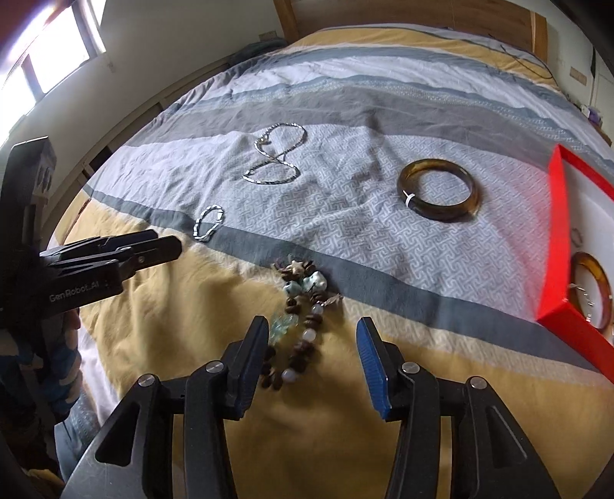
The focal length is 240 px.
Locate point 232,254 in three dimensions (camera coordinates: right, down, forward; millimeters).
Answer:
(-64, -6, 183)

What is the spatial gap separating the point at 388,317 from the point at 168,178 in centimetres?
35.4

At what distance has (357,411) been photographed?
4.17 inches

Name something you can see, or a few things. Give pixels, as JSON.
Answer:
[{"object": "amber bangle", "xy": [591, 289]}, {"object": "brown bangle", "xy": [438, 189]}, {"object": "red tray", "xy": [558, 245]}, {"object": "silver bracelet", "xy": [209, 227]}]

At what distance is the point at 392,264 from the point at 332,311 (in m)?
0.05

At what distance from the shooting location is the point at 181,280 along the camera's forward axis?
0.18 meters

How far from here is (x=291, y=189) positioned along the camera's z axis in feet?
0.69

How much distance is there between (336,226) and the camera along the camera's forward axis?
0.577 ft

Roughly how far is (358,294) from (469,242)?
94mm

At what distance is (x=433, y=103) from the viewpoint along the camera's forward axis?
266 millimetres

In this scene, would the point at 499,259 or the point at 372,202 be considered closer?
the point at 499,259

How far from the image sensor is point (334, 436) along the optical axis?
10.0 cm

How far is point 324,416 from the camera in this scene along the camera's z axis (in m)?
0.11

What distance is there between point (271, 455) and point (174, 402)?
7.3cm

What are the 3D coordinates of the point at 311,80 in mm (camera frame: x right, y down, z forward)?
(-3, -417, 427)

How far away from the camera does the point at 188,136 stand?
39.4 cm

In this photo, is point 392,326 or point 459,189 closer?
point 392,326

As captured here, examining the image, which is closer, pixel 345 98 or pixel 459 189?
pixel 459 189
